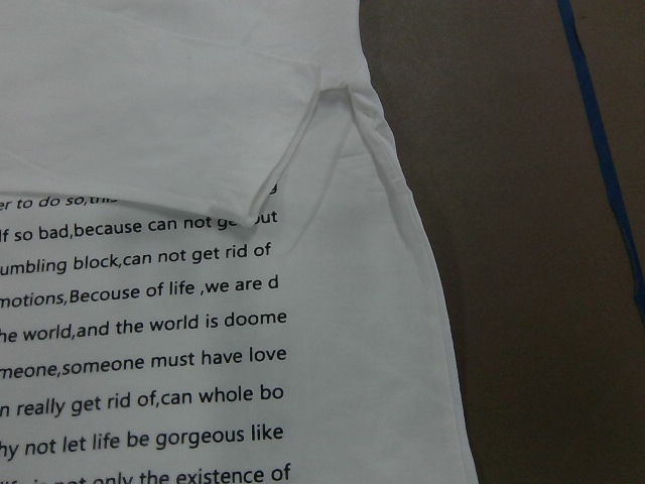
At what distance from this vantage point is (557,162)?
321 mm

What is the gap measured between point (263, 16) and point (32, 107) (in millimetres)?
187

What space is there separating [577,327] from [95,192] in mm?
328

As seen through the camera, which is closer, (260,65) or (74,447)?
(74,447)

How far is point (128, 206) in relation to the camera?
31.7 cm

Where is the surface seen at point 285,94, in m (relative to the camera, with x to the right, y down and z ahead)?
(-0.028, -0.108, 0.344)

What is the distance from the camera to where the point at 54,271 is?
308 millimetres

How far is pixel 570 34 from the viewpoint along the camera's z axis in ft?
1.16

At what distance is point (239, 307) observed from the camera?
297 millimetres

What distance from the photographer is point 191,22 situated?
14.35 inches

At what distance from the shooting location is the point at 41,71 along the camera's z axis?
0.35 metres

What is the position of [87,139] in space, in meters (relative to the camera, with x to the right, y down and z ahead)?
(-0.170, -0.072, 0.335)

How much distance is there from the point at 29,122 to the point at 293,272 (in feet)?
0.75

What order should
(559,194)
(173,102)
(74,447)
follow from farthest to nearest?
(173,102) > (559,194) > (74,447)

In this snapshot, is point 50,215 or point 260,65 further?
point 260,65

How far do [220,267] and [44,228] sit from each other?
125 mm

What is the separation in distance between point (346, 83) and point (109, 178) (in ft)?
0.59

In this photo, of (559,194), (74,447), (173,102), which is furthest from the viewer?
(173,102)

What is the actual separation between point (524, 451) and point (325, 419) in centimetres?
11.6

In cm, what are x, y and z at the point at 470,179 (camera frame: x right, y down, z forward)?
(10.1, -4.2, 32.0)

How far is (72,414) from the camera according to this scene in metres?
0.28

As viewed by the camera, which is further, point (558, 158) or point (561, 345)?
point (558, 158)

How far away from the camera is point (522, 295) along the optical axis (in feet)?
0.97
